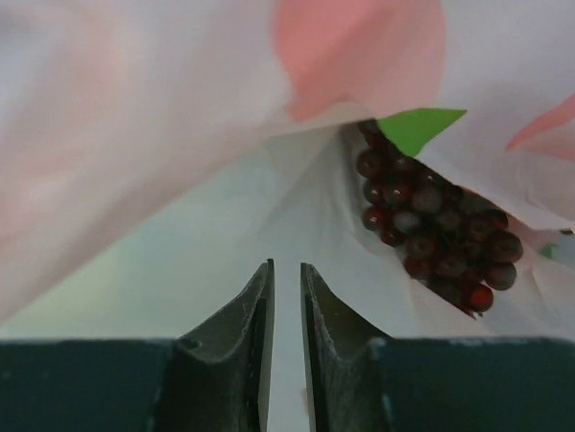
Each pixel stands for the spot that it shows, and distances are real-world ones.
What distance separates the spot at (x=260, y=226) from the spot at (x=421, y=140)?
7.5 in or so.
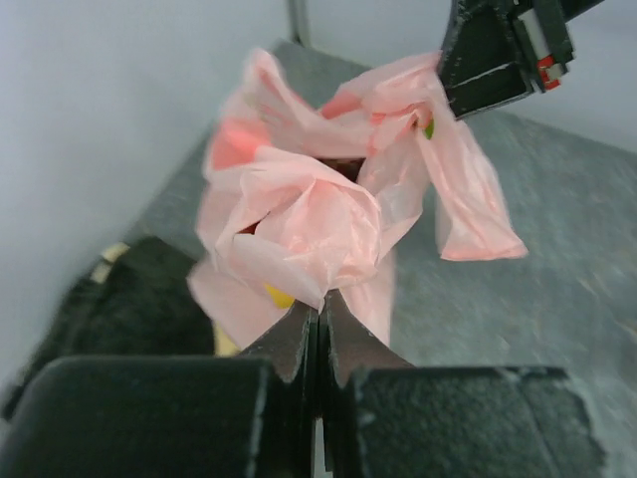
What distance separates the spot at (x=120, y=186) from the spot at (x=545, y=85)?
19.4 in or so.
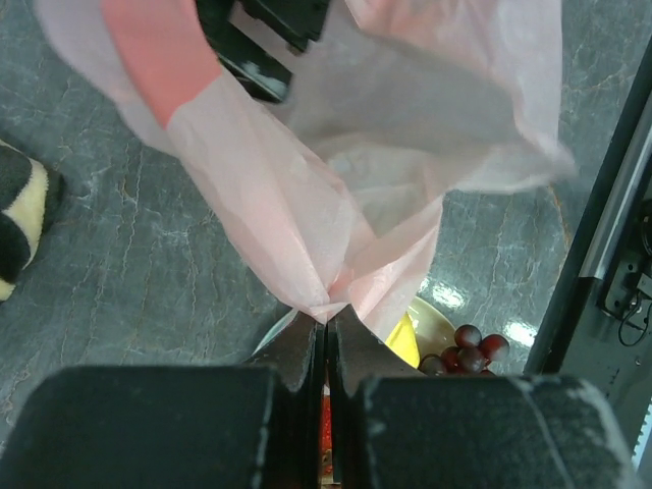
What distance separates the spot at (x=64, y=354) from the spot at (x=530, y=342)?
15.5 in or so.
